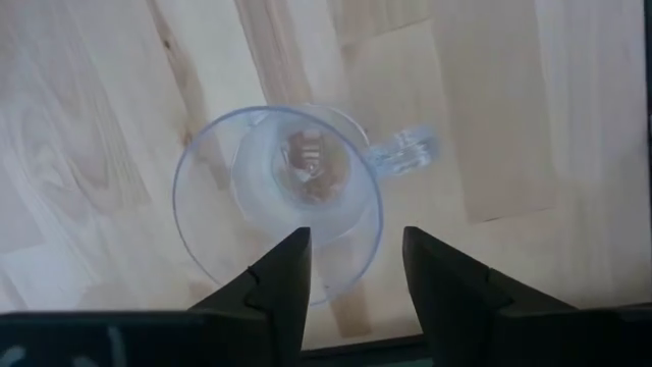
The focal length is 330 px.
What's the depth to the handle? 0.185 m
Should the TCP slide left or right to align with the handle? right
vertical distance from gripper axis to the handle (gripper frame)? up 0.010 m
